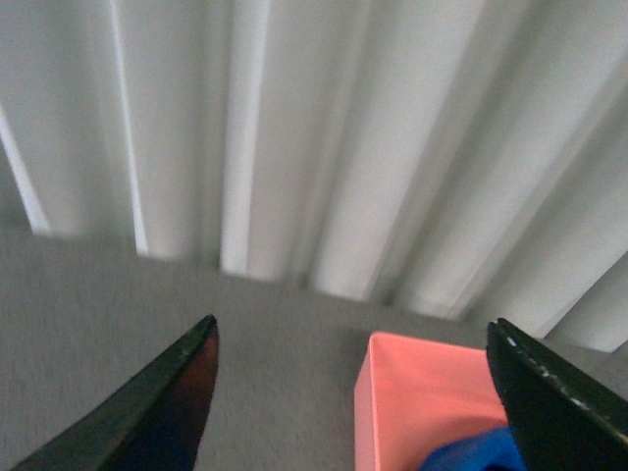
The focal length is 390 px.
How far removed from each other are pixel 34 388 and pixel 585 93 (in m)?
0.681

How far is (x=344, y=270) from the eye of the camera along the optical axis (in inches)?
23.92

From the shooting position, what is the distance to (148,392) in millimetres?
72

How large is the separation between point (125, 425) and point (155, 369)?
1.5 centimetres

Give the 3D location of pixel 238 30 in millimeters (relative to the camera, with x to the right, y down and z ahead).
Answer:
(-79, -219, 406)

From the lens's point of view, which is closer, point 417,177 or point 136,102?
point 136,102

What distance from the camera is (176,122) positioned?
0.477 metres

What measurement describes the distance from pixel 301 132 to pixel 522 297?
1.434 feet

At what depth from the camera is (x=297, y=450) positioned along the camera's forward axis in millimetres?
442

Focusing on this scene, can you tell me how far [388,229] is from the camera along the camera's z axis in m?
0.541

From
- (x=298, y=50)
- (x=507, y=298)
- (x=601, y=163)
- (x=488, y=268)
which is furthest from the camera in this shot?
(x=507, y=298)

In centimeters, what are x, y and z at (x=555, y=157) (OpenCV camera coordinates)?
(28.0, -9.6, 44.9)

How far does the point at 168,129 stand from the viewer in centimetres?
47.8

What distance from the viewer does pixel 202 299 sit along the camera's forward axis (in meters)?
0.580

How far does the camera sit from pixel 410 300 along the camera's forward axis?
0.660 metres

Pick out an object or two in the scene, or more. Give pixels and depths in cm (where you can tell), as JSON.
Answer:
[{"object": "blue towel", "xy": [471, 454]}, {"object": "pink bin", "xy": [422, 377], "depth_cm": 51.0}]

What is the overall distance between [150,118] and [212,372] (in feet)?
1.433

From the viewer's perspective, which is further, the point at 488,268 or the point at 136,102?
the point at 488,268
